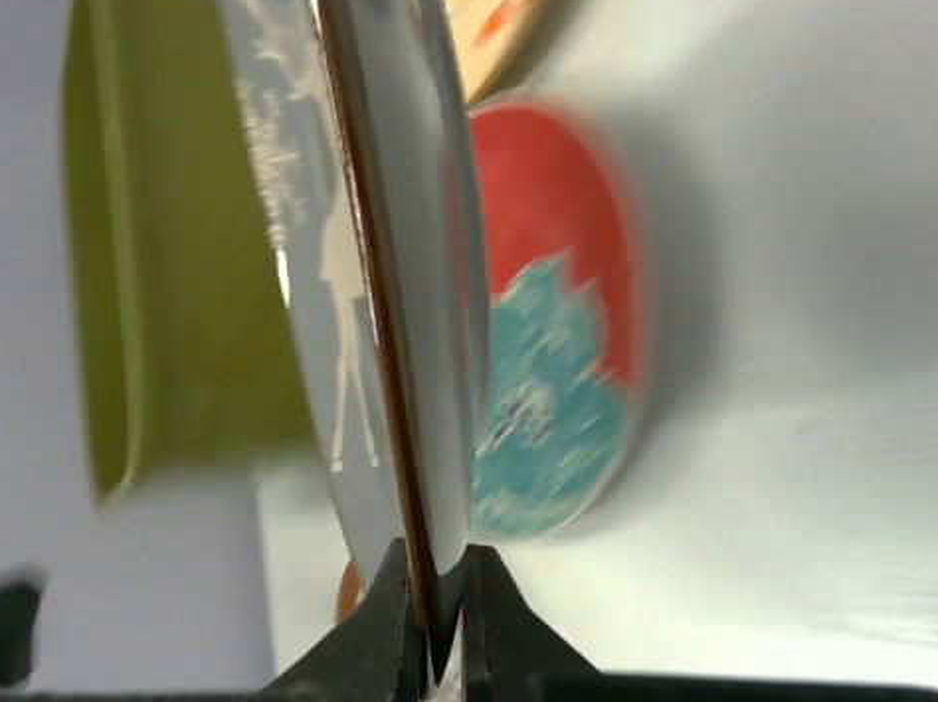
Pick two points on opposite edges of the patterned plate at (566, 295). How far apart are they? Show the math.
Real size ~ 18.2 cm
Opposite edges: (557, 109), (559, 526)
Size in the image = sqrt((559 - 557)**2 + (526 - 109)**2) = 417 px
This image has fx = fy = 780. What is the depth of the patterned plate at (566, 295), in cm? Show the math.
Distance from the camera = focal length * real size / size in the image = 780 * 18.2 / 417 = 34.0 cm
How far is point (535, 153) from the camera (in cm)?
35.6
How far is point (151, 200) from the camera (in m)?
0.460
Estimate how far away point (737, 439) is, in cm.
28.9
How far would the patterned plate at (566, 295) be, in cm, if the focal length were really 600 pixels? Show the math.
Distance from the camera = focal length * real size / size in the image = 600 * 18.2 / 417 = 26.2 cm
